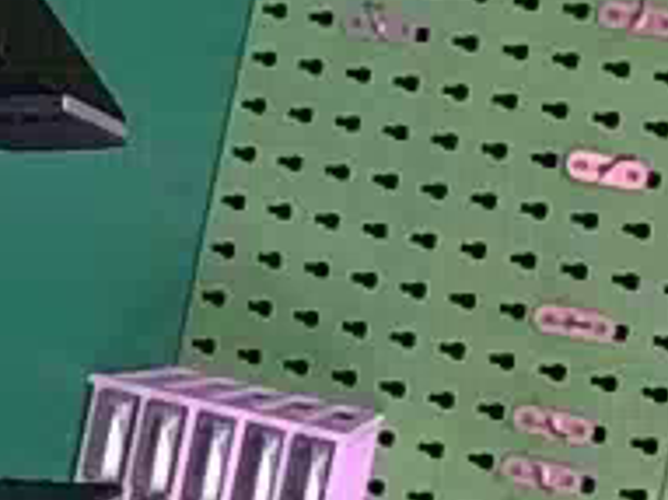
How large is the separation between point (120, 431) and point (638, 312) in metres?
0.472

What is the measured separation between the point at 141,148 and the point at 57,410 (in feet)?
0.733

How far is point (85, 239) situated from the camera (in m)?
0.611

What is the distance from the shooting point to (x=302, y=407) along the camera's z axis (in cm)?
69.2

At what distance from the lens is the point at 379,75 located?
0.772 meters

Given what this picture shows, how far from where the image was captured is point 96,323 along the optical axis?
2.115 ft

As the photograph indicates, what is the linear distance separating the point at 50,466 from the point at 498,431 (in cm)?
39.1

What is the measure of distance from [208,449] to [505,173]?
1.229 feet

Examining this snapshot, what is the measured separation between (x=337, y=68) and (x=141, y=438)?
403 millimetres

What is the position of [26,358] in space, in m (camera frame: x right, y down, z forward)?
(-0.217, 0.079, 0.570)

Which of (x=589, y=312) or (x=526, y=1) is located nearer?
(x=589, y=312)

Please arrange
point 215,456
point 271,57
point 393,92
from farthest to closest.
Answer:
point 271,57 → point 393,92 → point 215,456

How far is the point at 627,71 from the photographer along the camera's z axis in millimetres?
734

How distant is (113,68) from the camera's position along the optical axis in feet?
2.000

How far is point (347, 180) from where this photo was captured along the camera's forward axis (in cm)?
77.0

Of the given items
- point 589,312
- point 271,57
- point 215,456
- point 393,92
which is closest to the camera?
point 215,456

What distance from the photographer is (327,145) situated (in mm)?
779

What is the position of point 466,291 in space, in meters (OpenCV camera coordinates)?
(0.131, 0.041, 0.726)

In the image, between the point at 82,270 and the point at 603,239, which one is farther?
the point at 603,239

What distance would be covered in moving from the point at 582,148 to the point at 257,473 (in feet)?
1.389

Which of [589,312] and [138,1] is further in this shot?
[589,312]

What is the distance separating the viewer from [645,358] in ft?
2.227

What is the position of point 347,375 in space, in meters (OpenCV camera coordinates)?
(0.016, 0.129, 0.768)
